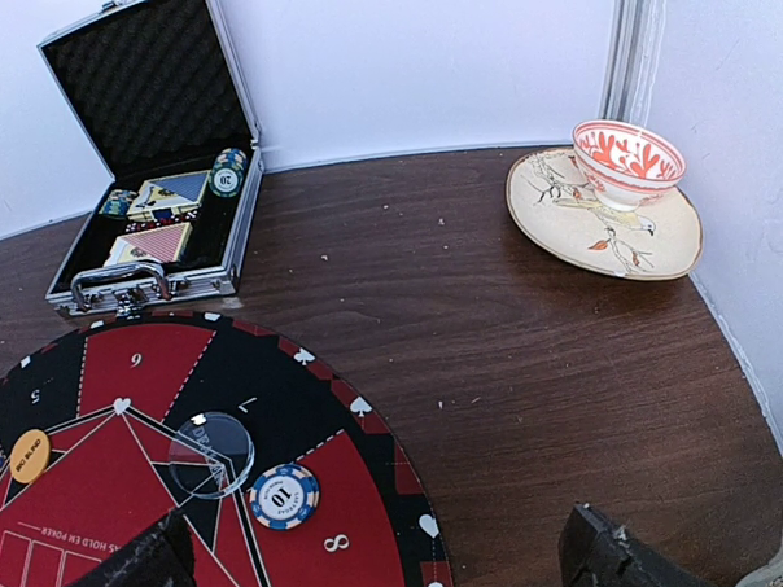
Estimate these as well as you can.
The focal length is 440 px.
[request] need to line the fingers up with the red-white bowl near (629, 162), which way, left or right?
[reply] right
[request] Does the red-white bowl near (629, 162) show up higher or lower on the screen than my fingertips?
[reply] higher
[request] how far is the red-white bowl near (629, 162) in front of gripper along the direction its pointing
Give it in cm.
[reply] 35.2
